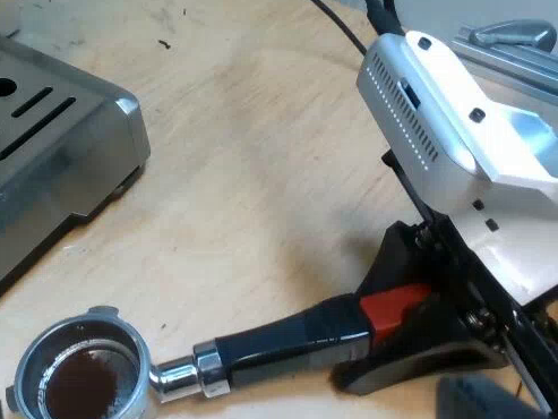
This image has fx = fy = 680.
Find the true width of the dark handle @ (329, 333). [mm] 25
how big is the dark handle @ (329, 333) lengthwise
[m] 0.070
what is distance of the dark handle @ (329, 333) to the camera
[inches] 12.2
